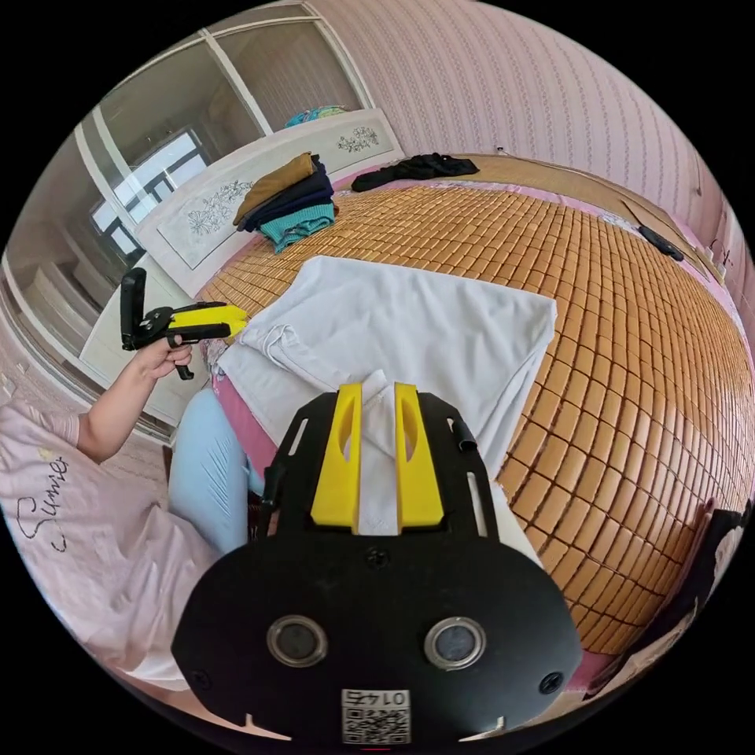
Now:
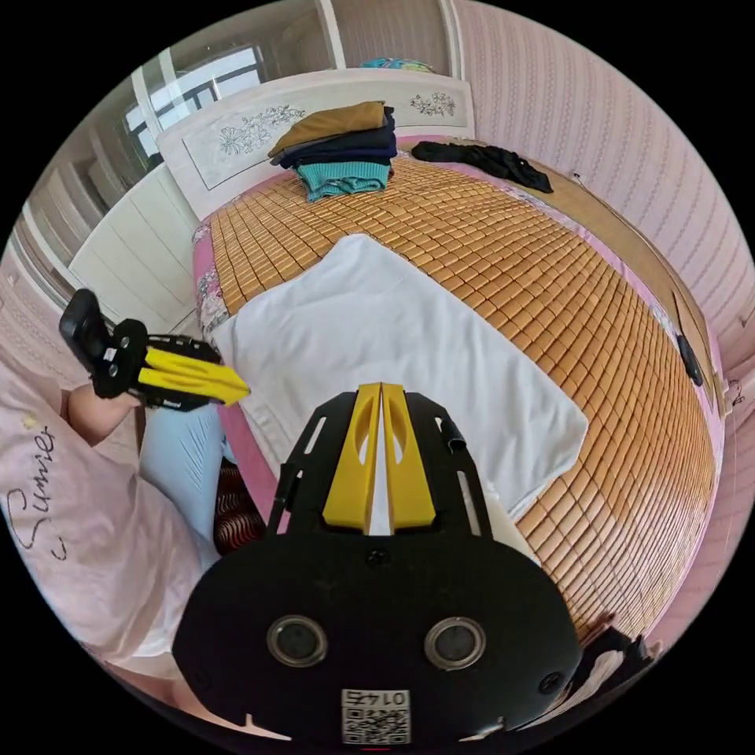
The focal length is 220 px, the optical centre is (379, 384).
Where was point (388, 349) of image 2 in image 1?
[352, 317]
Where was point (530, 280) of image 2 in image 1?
[466, 235]
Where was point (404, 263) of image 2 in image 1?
[357, 262]
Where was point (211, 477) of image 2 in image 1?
[236, 504]
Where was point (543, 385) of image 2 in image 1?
[496, 291]
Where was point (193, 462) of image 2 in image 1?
[215, 488]
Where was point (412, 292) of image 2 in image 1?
[365, 276]
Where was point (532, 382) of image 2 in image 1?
[484, 291]
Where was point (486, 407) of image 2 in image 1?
[446, 323]
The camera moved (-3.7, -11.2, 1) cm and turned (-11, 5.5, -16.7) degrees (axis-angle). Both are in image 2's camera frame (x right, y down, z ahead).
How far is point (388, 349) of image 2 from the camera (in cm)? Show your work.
In image 1: (352, 317)
Lens distortion: small
Corrected for the turn = (352, 317) rotated by (11, -5.5, 16.7) degrees = (356, 258)
Parallax in y = 258 - 349 = -91 px
Pixels from centre = 258 - 384 = -126 px
Depth = (focal length · move down - pixels from centre · move ahead) / parallax = (220 · (-11.2) - (-126) · 1) / (-91) = (-2464 - (-126)) / (-91) = -2338 / (-91) = 25.7 cm
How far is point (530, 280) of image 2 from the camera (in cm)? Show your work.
In image 1: (466, 235)
Lens distortion: too large to triangulate
Depth ≈ 29.2 cm
